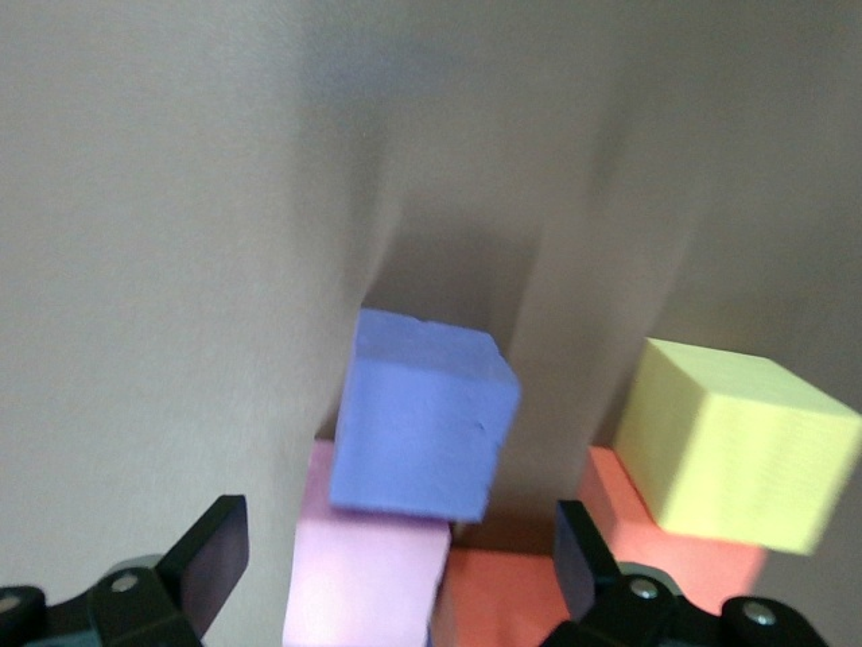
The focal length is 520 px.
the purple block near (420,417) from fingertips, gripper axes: right: 0.6 cm, up: 3.3 cm, forward: 1.0 cm
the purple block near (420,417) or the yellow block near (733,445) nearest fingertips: the purple block
